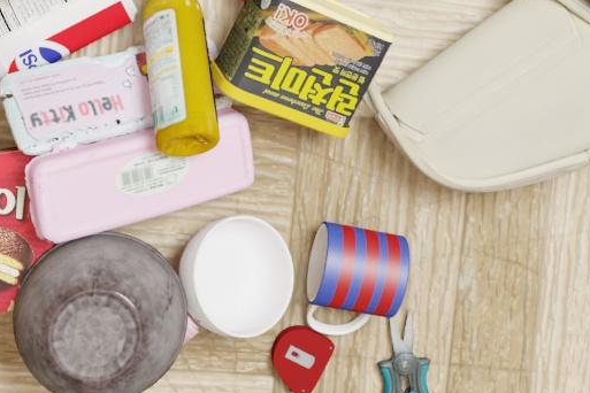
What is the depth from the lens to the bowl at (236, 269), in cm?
93.8
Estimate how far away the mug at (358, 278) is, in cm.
96.3
